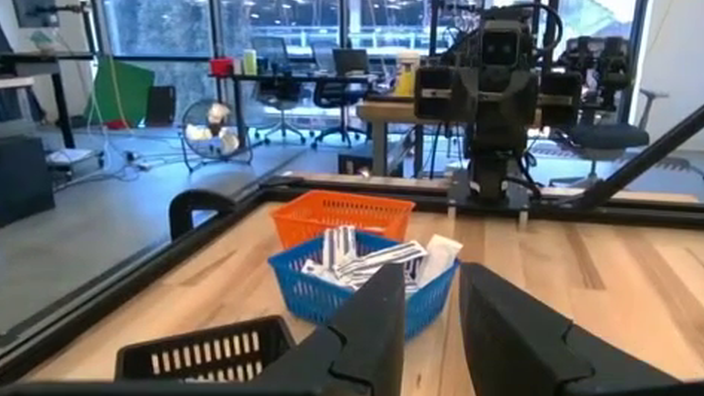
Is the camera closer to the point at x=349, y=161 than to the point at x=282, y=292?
No
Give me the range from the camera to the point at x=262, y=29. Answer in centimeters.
446
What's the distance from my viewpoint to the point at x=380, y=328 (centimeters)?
7
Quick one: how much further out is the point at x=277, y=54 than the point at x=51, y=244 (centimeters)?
146
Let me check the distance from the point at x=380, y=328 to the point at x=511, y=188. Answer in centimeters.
76
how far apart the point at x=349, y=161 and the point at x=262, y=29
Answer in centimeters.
224
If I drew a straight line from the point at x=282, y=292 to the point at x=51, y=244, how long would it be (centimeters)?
297
